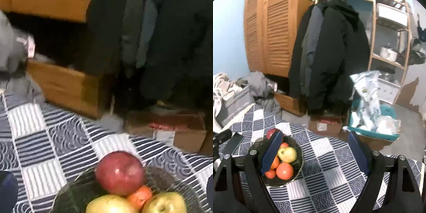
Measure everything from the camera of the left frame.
### would the red apple at column 120, row 173 be more than 9 centimeters across
No

### At what distance from the camera does the yellow pear at column 108, row 211 appear (cm)?
32.1 centimeters

